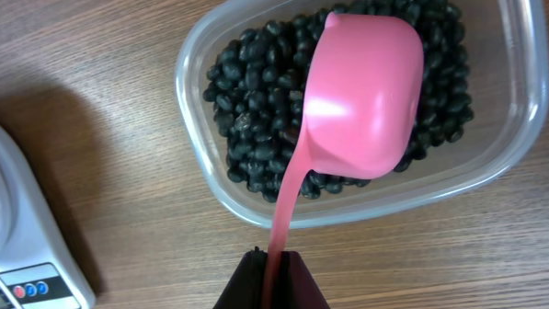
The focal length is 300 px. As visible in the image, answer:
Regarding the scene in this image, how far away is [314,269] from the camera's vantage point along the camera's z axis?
24.2 cm

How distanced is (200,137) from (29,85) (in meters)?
0.193

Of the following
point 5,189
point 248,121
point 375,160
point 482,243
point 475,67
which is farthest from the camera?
point 5,189

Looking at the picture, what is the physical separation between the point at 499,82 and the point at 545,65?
7.6cm

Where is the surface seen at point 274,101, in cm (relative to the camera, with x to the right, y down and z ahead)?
(0.0, -2.7, 15.3)

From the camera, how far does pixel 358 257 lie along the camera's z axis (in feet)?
0.764

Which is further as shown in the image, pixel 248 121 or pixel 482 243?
pixel 482 243

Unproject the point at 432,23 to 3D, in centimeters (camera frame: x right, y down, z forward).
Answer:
(8.2, -6.8, 15.4)

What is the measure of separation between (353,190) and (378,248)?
9.6 cm

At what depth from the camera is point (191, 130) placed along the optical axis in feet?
0.502

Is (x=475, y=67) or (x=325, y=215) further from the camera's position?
(x=475, y=67)

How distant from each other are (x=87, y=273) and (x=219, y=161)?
221mm

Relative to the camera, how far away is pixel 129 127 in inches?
9.39

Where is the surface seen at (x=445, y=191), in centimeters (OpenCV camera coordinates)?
(8.0, 1.7, 13.9)

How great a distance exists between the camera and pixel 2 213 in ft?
0.774

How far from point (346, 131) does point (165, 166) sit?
16.9 centimetres

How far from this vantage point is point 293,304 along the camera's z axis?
0.203 feet

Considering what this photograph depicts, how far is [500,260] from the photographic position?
0.708 ft

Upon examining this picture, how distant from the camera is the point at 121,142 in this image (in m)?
0.243

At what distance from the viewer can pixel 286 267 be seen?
8.0 centimetres

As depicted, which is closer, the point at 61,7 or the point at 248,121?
the point at 248,121

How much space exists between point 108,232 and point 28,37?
172 millimetres

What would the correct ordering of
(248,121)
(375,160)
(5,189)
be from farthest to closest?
(5,189)
(248,121)
(375,160)
